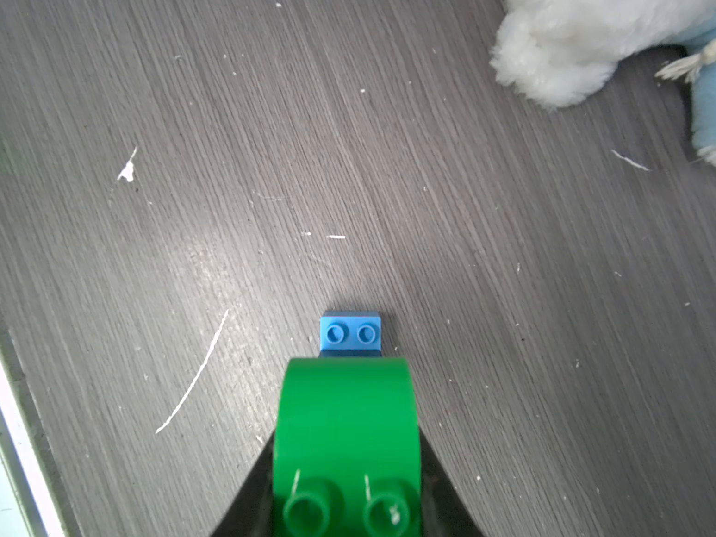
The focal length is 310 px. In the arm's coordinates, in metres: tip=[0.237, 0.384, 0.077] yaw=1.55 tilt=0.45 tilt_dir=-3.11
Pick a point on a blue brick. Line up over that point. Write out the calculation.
Blue brick: at (350, 334)
Spot straight below the gripper: (355, 439)
Error right in the picture ≈ -0.004 m
Error up in the picture ≈ 0.016 m
Picture right, in the arm's axes = (cos(yaw), sin(yaw)) = (cos(1.55), sin(1.55)) = (0.021, 1.000)
Picture up, in the arm's axes = (-sin(yaw), cos(yaw)) = (-1.000, 0.021)
Move = error right · picture right + error up · picture up = -0.004 · (0.021, 1.000) + 0.016 · (-1.000, 0.021) = (-0.016, -0.004) m
Goal = tip + move = (0.237, 0.384) + (-0.016, -0.004) = (0.221, 0.380) m
Distance to move = √((-0.016)² + (-0.004)²) = 0.016 m
Lined up before the move (within 0.02 m)? 0.016 < 0.02, so yes
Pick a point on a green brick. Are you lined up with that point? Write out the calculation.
Green brick: at (348, 414)
Spot straight below the gripper: (355, 439)
Error right in the picture ≈ -0.001 m
Error up in the picture ≈ 0.019 m
Picture right, in the arm's axes = (cos(yaw), sin(yaw)) = (cos(1.55), sin(1.55)) = (0.021, 1.000)
Picture up, in the arm's axes = (-sin(yaw), cos(yaw)) = (-1.000, 0.021)
Move = error right · picture right + error up · picture up = -0.001 · (0.021, 1.000) + 0.019 · (-1.000, 0.021) = (-0.019, -0.001) m
Goal = tip + move = (0.237, 0.384) + (-0.019, -0.001) = (0.218, 0.383) m
Distance to move = √((-0.019)² + (-0.001)²) = 0.019 m
Lined up (within 0.02 m)? 0.019 < 0.02, so yes
